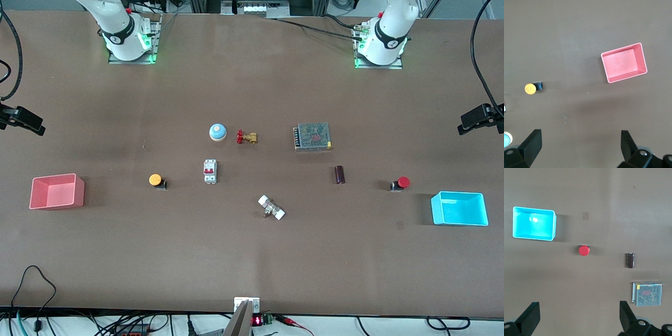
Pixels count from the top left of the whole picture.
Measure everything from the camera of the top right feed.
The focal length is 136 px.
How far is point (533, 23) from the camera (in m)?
0.513
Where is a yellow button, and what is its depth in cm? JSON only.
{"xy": [531, 88], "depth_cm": 46.8}
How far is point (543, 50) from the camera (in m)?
0.528
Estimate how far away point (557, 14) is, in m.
0.510
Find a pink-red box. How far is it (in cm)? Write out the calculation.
Pixel: (624, 63)
Edge pixels: (604, 68), (644, 57)
Size in pixels = sqrt((644 - 604)**2 + (68 - 57)**2) = 41 px
Actual size ~ 15.2 cm
Depth = focal length * actual size / size in pixels = 136 * 15.2 / 41 = 50.4 cm
